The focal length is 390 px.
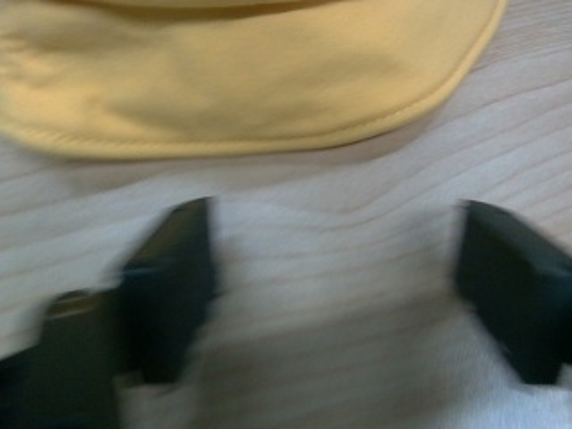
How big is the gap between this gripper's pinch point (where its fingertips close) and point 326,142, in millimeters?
29

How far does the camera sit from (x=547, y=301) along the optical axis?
0.061 meters

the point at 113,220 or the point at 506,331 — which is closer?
the point at 506,331

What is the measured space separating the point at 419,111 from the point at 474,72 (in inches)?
1.40

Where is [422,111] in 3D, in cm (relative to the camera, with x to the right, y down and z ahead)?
(4.0, -3.0, 11.3)

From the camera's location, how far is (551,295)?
0.061 meters

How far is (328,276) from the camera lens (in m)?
0.107

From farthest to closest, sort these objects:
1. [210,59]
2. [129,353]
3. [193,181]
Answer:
[193,181] → [210,59] → [129,353]

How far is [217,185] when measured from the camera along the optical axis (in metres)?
0.118

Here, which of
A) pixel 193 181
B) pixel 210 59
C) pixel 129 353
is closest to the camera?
pixel 129 353

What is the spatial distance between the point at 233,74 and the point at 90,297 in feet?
0.208

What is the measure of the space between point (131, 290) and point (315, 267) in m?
0.055

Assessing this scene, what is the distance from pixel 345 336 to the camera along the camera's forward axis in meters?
0.102

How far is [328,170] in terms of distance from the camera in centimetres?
11.9

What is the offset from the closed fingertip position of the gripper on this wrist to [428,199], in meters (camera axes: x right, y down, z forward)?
(0.029, -0.012, 0.001)

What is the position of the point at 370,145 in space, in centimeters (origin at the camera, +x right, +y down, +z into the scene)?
(2.7, -2.2, 12.1)

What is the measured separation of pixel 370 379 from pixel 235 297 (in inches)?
1.63

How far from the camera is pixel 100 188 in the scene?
119mm

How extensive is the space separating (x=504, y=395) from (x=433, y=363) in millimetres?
19

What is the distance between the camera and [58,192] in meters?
0.118

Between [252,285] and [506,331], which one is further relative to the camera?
[252,285]

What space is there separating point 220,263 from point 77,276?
4.0 centimetres

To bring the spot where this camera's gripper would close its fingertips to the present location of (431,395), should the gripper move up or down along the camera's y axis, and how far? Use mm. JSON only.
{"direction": "down", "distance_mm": 38}

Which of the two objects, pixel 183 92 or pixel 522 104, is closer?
pixel 183 92

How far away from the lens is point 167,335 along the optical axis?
6.7 cm

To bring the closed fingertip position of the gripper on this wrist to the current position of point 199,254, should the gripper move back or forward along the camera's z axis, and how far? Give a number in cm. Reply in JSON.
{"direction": "back", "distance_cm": 3.1}

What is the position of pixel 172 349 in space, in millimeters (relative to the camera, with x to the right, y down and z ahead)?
(-20, 24, 69)
